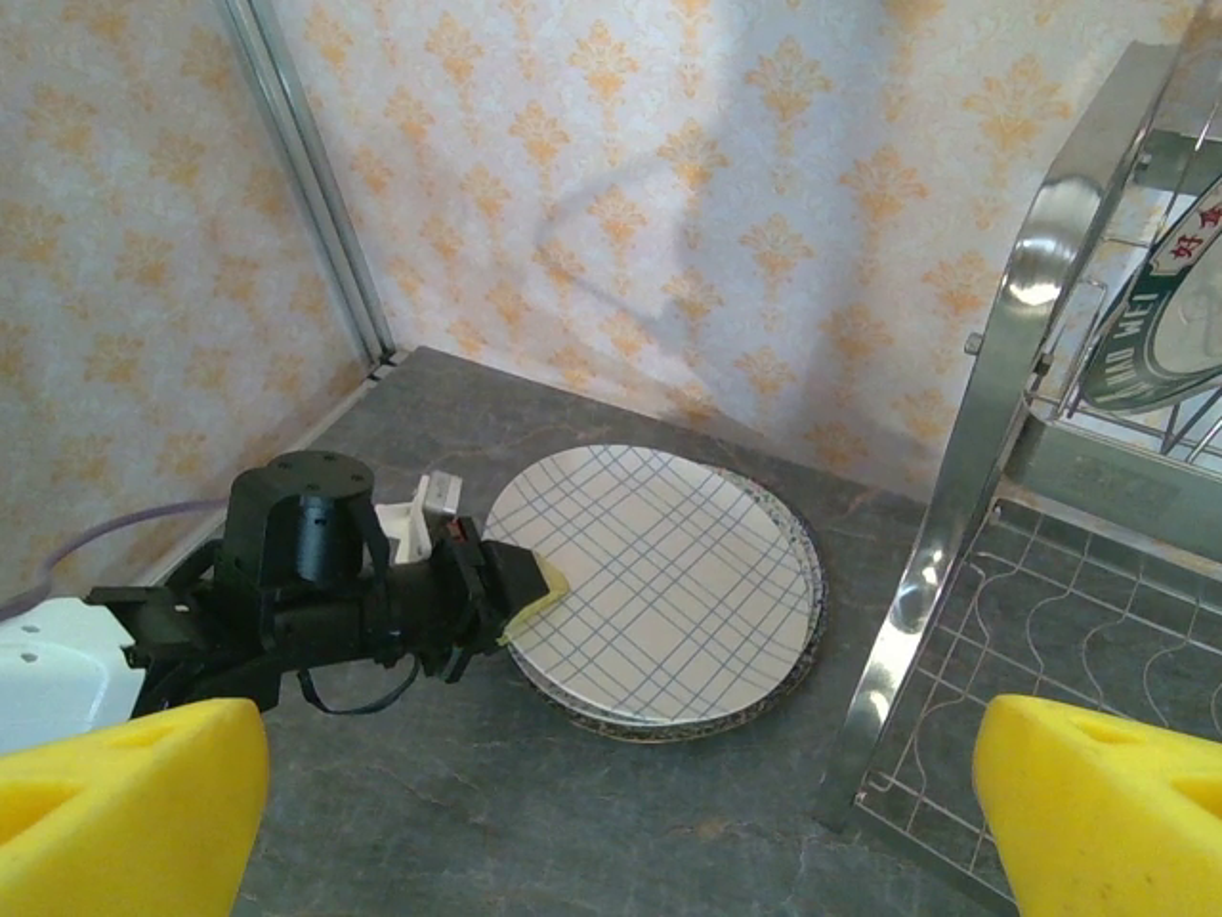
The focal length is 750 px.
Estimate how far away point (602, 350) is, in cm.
75.8
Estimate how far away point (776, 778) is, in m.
0.514
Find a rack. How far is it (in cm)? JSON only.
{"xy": [1012, 383], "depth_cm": 27.2}
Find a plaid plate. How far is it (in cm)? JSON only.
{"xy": [659, 574], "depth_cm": 61.1}
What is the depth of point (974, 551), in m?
0.581
